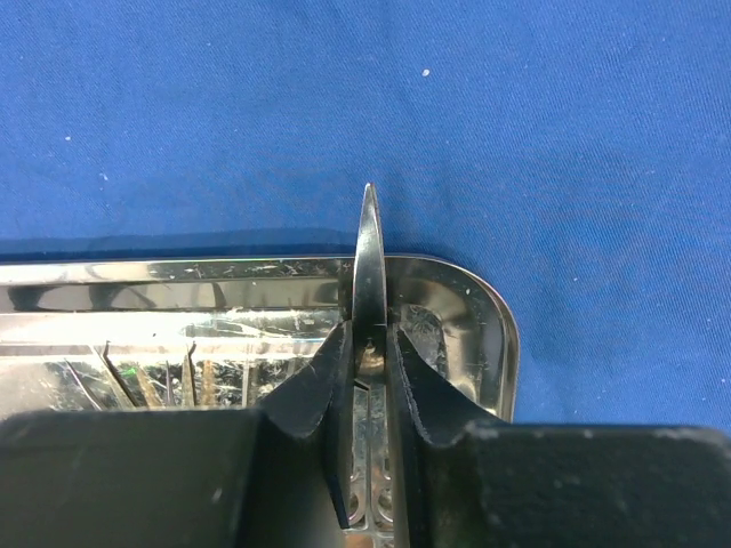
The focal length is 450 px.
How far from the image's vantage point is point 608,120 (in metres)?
0.120

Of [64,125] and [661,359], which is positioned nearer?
[64,125]

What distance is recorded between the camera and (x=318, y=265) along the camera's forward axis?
0.138 m

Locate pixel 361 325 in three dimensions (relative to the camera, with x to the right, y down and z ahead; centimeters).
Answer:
(-0.4, 1.4, 13.6)

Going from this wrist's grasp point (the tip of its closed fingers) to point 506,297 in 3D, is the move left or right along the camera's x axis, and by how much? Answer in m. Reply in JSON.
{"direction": "right", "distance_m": 0.043}

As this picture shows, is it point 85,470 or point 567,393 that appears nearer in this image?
point 85,470

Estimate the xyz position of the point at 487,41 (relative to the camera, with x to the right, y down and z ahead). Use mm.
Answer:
(29, -61, 114)

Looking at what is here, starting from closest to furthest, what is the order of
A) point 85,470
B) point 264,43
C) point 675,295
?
point 85,470
point 264,43
point 675,295

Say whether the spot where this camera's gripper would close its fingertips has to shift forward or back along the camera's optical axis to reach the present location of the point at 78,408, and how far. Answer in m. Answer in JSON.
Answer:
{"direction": "forward", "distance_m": 0.019}

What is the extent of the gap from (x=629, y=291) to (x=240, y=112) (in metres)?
0.128

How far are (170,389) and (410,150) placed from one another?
0.393ft

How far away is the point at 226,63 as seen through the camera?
119mm

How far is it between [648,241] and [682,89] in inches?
1.64

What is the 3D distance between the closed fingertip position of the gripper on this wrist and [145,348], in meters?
0.080

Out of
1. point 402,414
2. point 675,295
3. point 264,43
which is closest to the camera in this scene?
point 402,414

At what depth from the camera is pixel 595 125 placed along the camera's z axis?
120 millimetres

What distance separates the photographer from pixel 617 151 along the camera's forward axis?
4.83 inches

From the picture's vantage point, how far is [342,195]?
0.132 m

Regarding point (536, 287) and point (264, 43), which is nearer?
point (264, 43)

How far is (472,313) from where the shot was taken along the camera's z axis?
0.464ft

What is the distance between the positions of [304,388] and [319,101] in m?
0.077

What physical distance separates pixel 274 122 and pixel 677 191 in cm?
11.5

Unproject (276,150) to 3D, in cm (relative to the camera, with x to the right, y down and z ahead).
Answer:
(-2.8, -3.7, 12.7)

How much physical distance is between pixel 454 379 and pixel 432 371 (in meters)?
0.056

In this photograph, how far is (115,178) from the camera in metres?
0.133

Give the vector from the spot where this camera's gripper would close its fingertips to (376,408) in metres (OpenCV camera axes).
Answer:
(0.002, 0.026, 0.007)

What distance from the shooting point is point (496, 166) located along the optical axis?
0.413ft
